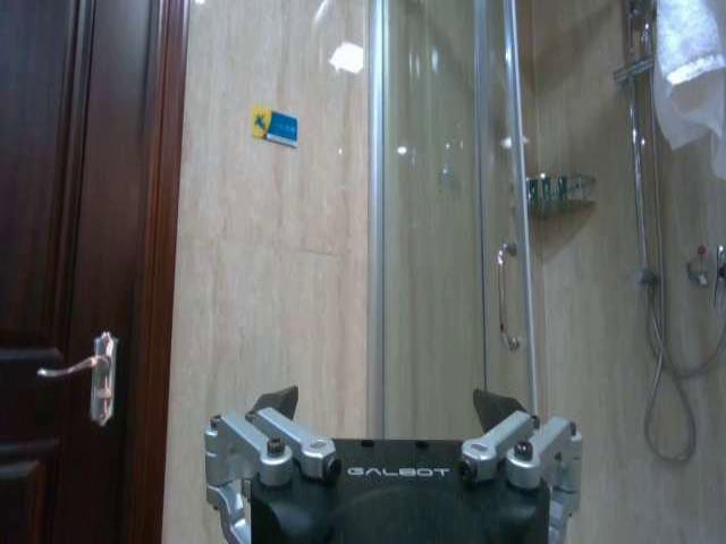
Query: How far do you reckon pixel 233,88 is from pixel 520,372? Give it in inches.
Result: About 32.4 in apart.
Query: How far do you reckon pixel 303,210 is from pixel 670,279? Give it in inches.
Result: About 46.2 in apart.
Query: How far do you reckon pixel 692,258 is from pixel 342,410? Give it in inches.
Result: About 44.6 in apart.
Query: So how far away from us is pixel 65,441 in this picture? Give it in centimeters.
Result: It's about 75.8 cm away.
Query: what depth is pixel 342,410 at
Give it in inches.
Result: Somewhere near 39.0 in.
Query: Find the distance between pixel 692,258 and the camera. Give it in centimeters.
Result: Close to 114.4 cm.
